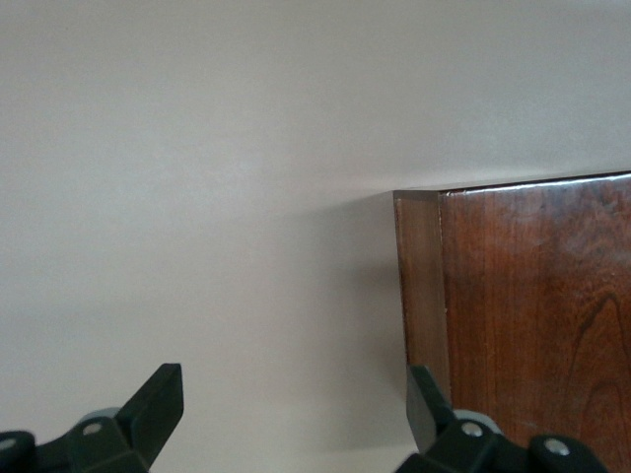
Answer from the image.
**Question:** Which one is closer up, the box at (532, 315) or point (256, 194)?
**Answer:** The box at (532, 315).

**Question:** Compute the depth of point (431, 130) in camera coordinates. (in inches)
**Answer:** 21.8 inches.

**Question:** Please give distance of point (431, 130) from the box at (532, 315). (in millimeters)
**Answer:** 301 millimeters.

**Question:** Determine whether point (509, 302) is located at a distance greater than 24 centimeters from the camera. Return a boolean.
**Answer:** True

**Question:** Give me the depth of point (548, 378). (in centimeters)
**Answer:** 37.6 centimeters.

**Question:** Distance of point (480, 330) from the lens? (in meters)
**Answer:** 0.370 meters.

